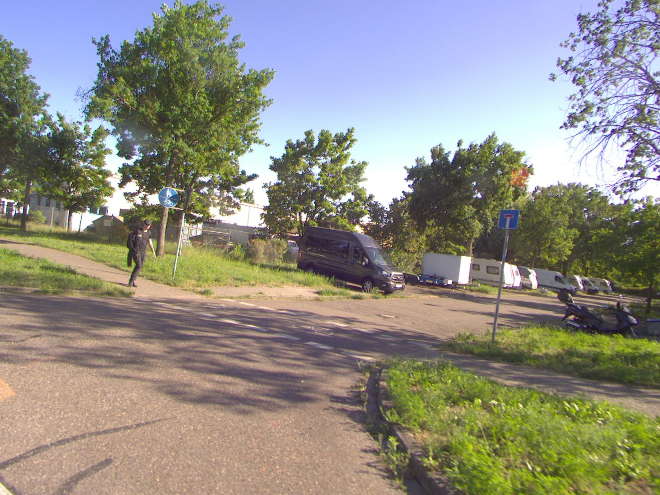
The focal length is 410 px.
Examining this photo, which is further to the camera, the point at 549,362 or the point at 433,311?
the point at 433,311

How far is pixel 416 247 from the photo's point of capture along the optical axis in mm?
37170

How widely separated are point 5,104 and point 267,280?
11.8 m

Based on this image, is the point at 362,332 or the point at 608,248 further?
the point at 608,248

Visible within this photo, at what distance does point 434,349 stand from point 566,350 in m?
3.47

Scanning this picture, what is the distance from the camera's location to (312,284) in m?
17.4

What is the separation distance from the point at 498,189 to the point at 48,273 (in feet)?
88.2

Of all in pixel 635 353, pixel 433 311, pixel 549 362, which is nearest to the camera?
pixel 549 362

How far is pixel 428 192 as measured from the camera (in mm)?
33619

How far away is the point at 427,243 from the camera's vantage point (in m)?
41.6

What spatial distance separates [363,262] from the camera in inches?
736

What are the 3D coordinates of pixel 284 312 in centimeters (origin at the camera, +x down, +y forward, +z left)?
(161, 1042, 118)

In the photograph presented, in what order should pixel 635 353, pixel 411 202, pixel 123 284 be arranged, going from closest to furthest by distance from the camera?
pixel 635 353 < pixel 123 284 < pixel 411 202

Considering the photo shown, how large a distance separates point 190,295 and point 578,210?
187 ft

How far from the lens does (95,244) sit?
816 inches

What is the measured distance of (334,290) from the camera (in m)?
15.8

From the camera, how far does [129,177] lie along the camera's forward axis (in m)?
23.1

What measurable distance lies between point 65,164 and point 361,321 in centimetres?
2229

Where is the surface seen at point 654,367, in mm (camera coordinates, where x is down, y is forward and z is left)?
(2110, 7624, -5926)

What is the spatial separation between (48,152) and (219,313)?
19.6 metres

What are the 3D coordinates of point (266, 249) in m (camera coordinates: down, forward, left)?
(0.13, 24.18, 3.79)

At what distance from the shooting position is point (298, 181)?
88.9 feet

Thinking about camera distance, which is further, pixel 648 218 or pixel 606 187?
pixel 648 218
